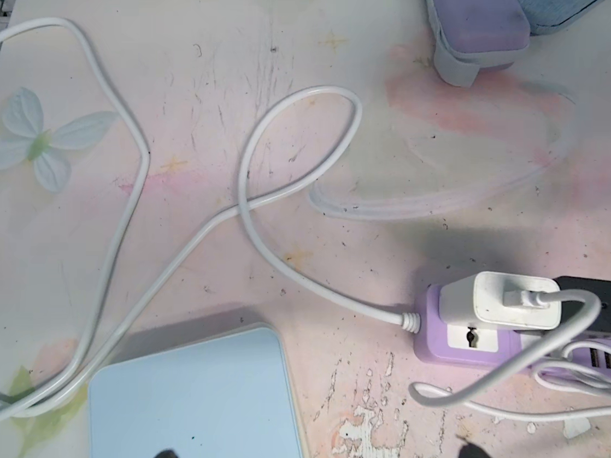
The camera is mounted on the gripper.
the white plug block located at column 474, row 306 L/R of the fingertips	right
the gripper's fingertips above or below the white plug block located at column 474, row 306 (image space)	below
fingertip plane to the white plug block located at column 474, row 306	4 in
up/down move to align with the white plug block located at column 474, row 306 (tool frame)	1 in down
